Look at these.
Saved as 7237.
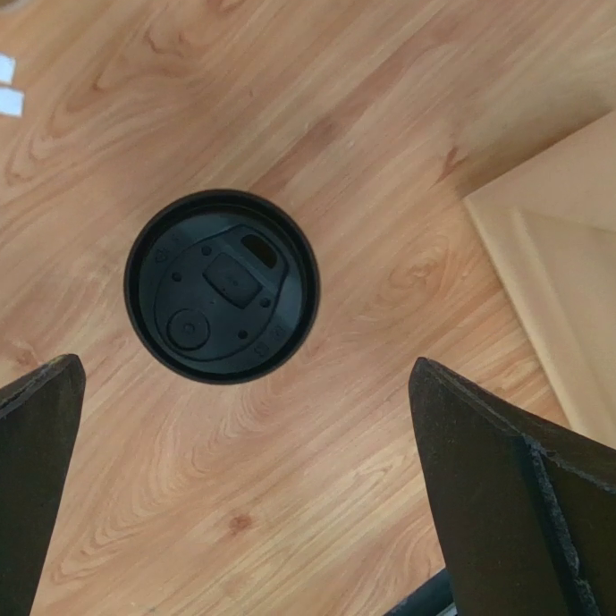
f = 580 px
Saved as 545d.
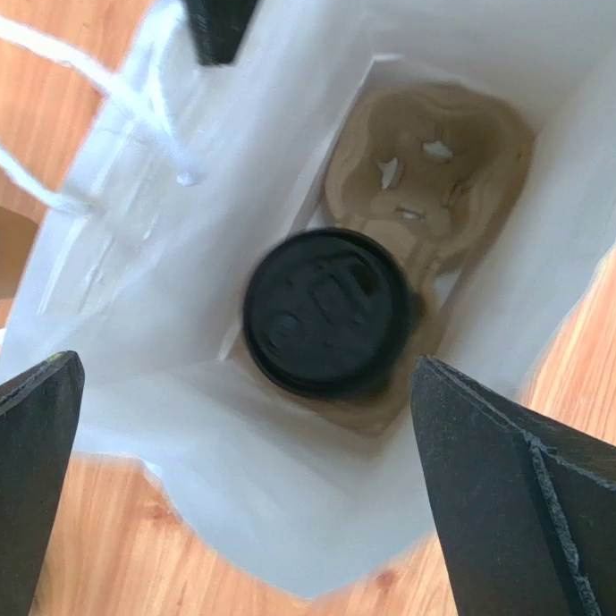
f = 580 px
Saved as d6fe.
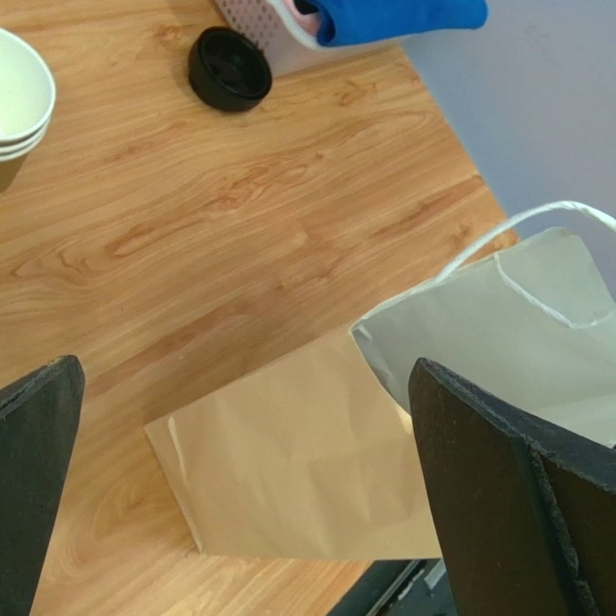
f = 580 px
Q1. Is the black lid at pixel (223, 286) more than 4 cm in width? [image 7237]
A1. Yes

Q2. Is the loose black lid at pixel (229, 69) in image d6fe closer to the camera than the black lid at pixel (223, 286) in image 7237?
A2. No

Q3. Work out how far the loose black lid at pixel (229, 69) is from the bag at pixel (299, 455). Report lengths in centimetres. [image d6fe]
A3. Around 44.7 cm

